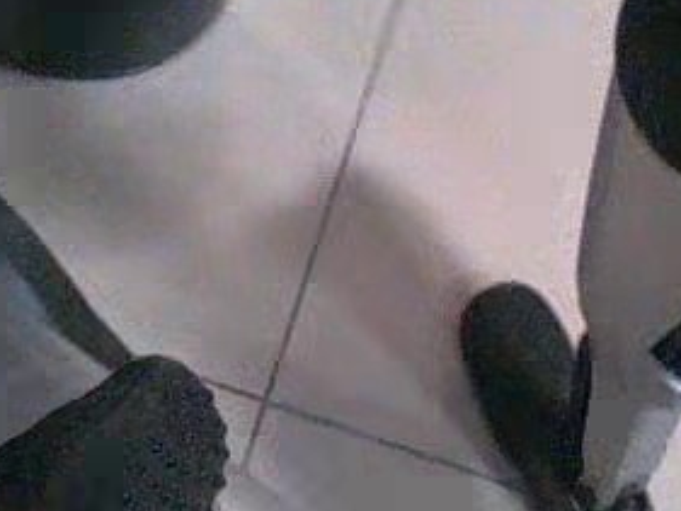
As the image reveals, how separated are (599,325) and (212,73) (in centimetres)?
32.5

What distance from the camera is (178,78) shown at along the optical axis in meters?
0.639

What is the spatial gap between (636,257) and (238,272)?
297 millimetres

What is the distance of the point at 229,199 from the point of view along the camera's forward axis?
623 mm

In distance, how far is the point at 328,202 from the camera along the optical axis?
637 millimetres

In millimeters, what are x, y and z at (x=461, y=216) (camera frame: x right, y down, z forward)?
(82, -25, 654)

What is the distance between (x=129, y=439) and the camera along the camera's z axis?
0.088 m

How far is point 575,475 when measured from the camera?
57.3 cm

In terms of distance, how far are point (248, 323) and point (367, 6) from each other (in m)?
0.241

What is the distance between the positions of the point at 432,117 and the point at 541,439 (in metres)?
0.231

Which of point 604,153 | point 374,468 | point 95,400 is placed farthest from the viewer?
point 374,468

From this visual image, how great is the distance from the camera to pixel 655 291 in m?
0.370

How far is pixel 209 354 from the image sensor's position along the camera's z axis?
1.935 feet

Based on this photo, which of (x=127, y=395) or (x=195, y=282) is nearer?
(x=127, y=395)

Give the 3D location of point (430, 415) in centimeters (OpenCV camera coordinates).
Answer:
(5.7, 10.0, 60.7)

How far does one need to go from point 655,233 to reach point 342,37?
37.1 cm

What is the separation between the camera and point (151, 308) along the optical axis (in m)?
0.589

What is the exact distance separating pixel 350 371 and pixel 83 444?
20.75 inches

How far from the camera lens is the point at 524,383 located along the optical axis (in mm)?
597

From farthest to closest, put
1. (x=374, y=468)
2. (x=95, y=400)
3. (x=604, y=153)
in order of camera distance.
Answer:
(x=374, y=468), (x=604, y=153), (x=95, y=400)

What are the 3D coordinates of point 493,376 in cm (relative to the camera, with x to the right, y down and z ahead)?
(9.6, 7.6, 60.7)

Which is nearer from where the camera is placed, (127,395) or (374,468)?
(127,395)

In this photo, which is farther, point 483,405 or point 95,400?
point 483,405
